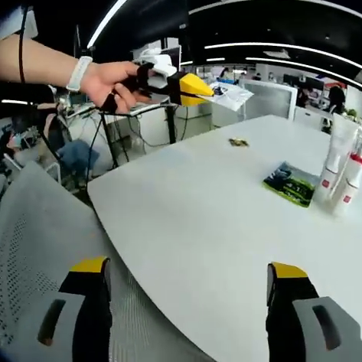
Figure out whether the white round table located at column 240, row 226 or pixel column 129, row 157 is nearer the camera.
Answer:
The white round table located at column 240, row 226
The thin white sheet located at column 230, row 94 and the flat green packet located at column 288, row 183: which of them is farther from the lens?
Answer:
The flat green packet
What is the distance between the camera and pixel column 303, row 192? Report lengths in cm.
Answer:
Approximately 27.0 centimetres
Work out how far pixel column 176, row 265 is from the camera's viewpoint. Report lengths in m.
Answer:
Approximately 0.190 metres
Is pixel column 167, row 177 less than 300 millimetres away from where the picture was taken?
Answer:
No
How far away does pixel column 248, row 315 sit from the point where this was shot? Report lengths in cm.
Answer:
Approximately 12.2 centimetres
